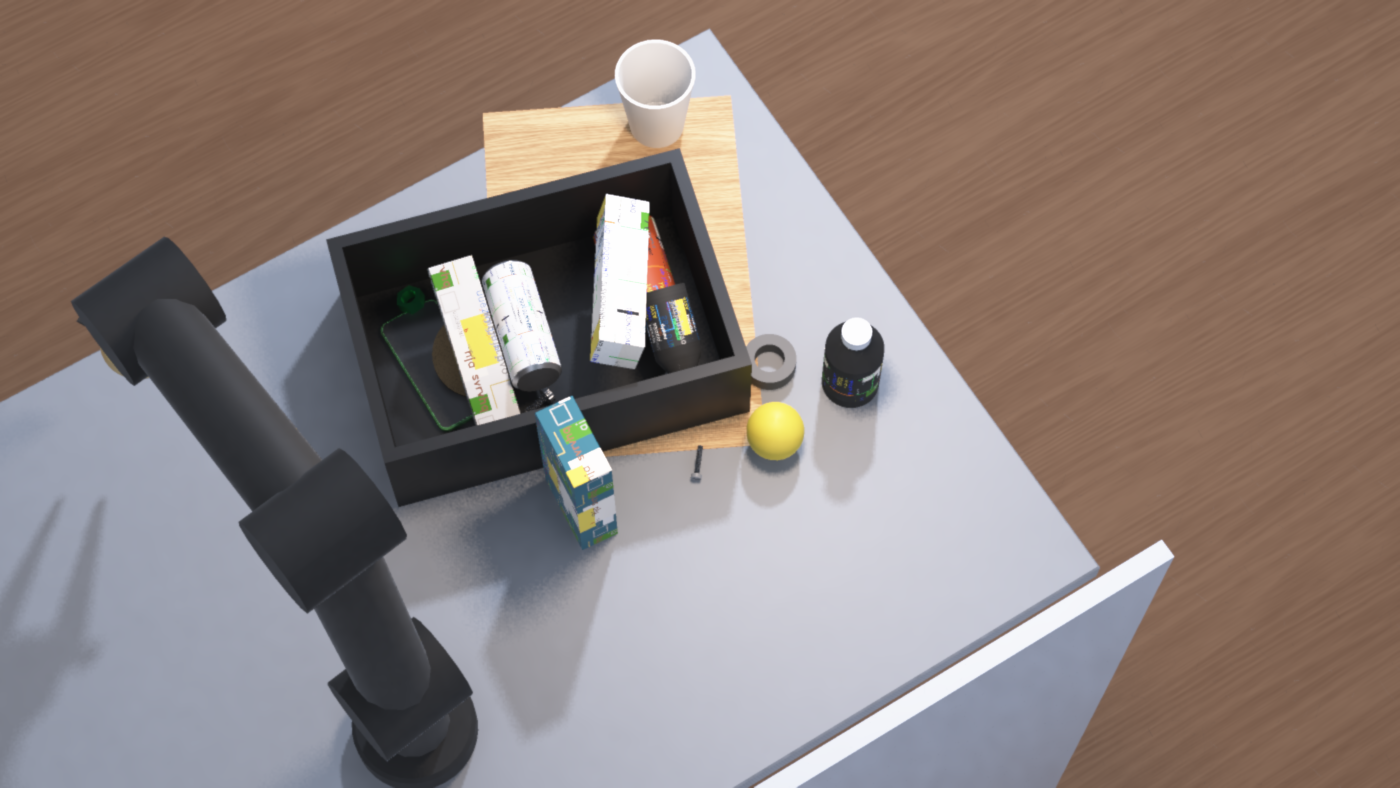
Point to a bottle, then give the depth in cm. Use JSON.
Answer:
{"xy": [672, 328], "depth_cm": 247.0}

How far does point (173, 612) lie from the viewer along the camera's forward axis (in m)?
2.46

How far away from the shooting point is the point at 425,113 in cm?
375.2

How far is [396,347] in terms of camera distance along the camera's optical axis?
2.56 metres

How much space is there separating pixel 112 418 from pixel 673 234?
2.057 feet

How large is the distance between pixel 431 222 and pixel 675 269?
0.908 ft

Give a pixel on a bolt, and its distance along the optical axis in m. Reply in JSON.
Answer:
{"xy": [542, 399], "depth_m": 2.534}

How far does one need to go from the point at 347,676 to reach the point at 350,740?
182mm

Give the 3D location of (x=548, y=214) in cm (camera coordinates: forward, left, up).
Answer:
(255.4, 16.0, 18.9)

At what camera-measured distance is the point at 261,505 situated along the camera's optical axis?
6.427 ft

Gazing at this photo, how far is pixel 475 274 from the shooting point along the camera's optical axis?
248.6cm

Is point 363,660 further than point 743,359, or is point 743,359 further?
point 743,359

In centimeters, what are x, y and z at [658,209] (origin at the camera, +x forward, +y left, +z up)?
(261.5, 4.5, 19.9)

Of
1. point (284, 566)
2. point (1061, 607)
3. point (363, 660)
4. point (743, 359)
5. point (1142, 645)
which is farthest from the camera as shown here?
point (1142, 645)

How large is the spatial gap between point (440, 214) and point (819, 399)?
0.44m

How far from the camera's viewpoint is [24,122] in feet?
12.29

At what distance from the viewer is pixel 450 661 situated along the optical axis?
2242 millimetres

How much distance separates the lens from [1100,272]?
363.7cm

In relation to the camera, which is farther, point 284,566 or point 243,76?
point 243,76
